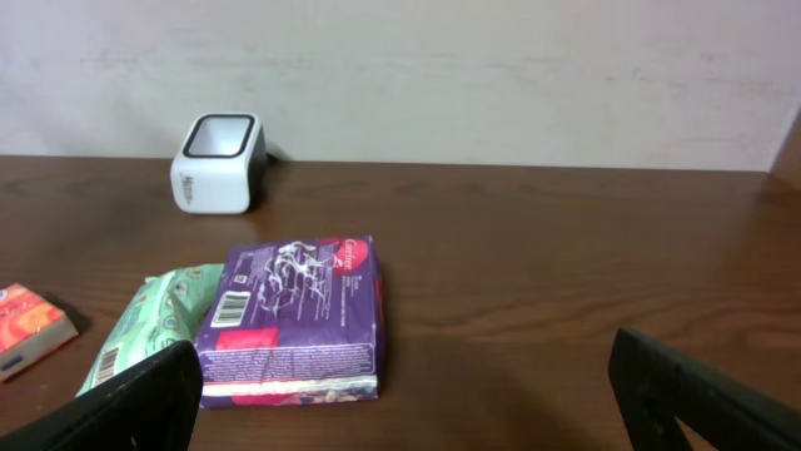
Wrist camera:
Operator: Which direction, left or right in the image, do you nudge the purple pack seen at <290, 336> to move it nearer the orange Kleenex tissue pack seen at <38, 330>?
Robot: Left.
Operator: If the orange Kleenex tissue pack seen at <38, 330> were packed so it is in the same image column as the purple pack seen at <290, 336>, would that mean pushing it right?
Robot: Yes.
